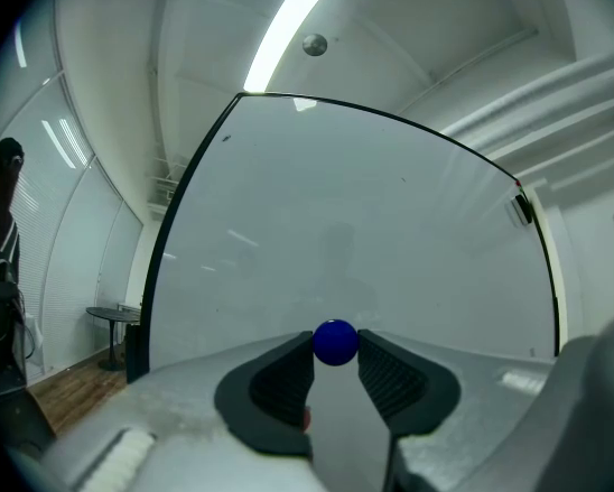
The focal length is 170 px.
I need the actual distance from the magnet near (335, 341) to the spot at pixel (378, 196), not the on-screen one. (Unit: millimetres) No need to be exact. 257 mm
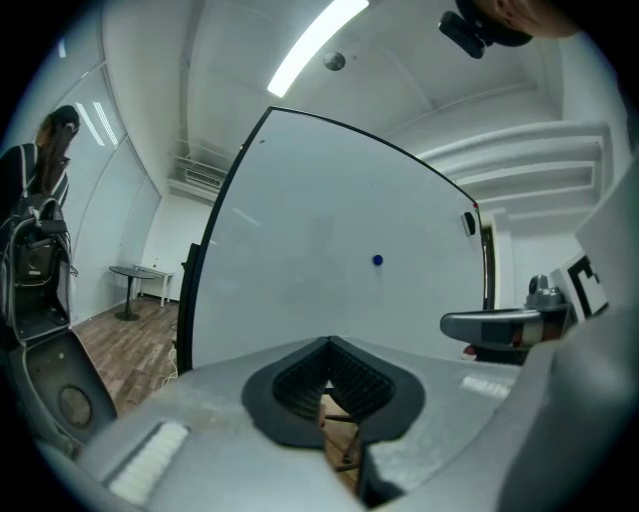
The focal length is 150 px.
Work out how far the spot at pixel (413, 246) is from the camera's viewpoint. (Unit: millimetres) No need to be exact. 448 mm
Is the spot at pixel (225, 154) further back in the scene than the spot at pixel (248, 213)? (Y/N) Y
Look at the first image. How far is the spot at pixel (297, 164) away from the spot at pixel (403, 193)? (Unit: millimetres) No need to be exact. 208 mm
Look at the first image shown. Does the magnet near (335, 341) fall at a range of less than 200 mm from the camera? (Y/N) Y
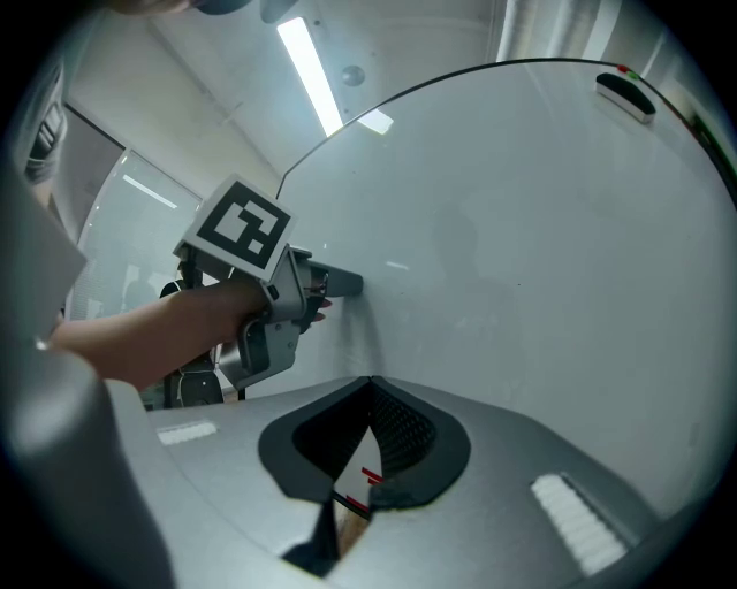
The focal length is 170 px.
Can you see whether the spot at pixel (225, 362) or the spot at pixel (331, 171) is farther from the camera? the spot at pixel (331, 171)
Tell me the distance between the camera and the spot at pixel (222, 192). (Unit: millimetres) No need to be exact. 85 mm
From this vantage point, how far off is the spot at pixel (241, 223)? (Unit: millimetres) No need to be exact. 96 mm
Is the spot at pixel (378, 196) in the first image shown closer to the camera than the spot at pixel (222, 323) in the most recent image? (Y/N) N
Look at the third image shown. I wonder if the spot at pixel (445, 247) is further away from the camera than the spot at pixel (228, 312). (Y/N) Y
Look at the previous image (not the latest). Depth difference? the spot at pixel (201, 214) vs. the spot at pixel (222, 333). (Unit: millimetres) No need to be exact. 2714 mm
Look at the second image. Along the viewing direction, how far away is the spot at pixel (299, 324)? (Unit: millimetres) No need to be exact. 330 mm
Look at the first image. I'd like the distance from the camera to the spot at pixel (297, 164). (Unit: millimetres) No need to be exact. 285 mm
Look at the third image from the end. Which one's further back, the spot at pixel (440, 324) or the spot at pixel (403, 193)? the spot at pixel (403, 193)
